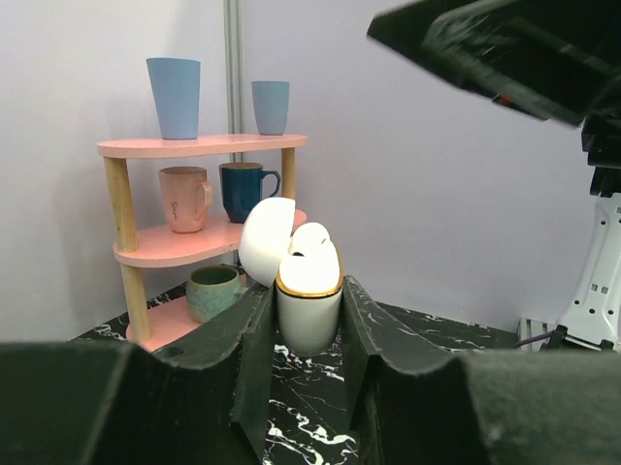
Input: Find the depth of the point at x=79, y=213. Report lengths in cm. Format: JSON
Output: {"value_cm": 67.3}
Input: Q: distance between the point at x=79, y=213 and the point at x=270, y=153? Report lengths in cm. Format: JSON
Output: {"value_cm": 45.6}
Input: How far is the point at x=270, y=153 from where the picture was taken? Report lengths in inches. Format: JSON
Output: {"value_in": 37.7}
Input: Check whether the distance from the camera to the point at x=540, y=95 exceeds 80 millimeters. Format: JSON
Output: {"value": true}
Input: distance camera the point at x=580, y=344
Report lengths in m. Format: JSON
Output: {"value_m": 0.447}
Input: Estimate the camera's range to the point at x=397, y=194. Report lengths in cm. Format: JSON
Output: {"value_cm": 85.0}
